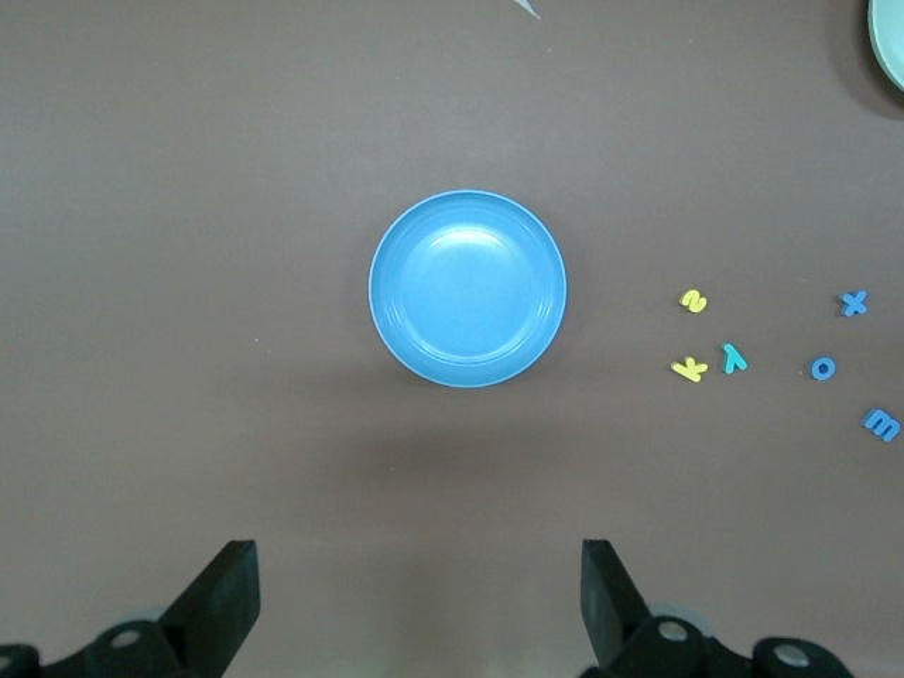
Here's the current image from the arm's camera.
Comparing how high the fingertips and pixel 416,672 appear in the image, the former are higher.
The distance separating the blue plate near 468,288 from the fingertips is 16.4 inches.
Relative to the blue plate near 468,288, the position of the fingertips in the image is lower.
